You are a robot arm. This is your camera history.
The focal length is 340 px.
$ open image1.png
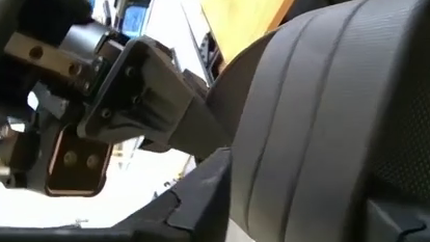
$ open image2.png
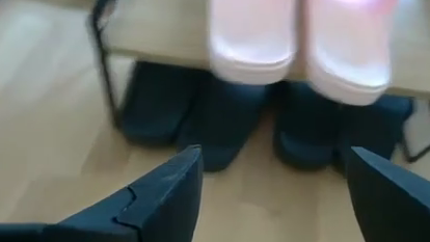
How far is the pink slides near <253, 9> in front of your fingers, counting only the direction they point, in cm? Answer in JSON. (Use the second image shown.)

{"value_cm": 25.0}

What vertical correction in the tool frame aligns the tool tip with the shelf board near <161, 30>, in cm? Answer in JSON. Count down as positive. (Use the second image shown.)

{"down_cm": -1.0}

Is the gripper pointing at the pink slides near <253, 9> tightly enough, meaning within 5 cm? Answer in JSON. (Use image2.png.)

{"value": true}

